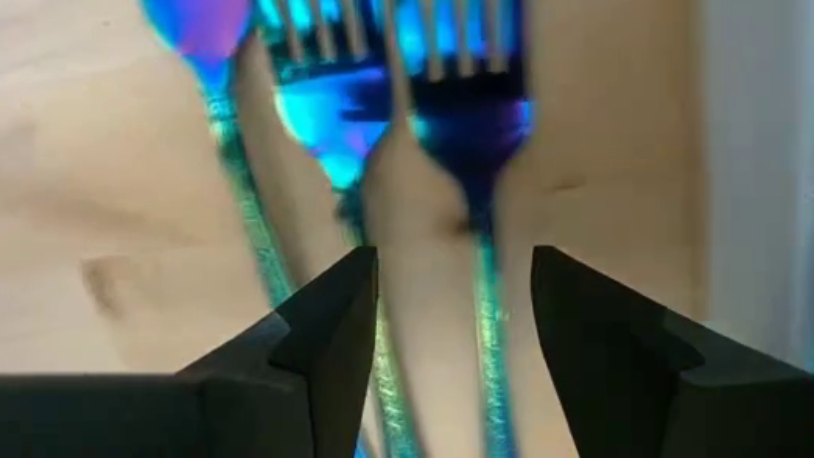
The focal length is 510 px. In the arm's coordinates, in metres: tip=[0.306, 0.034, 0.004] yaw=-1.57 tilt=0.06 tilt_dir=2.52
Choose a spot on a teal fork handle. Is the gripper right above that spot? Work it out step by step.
Teal fork handle: at (352, 215)
Going straight down, the gripper lands at: (455, 249)
Gap right in the picture ≈ -0.023 m
Gap up in the picture ≈ 0.009 m
Picture right, in the arm's axes = (cos(yaw), sin(yaw)) = (cos(-1.57), sin(-1.57)) = (0.001, -1.000)
Picture up, in the arm's axes = (-sin(yaw), cos(yaw)) = (1.000, 0.001)
Move = gap right * picture right + gap up * picture up = -0.023 * (0.001, -1.000) + 0.009 * (1.000, 0.001) = (0.009, 0.023) m
New position = tip + move = (0.306, 0.034) + (0.009, 0.023) = (0.315, 0.057) m
Length of the move = sqrt(0.009^2 + 0.023^2) = 0.025 m
Lined up (within 0.02 m)? 0.025 >= 0.02, so no
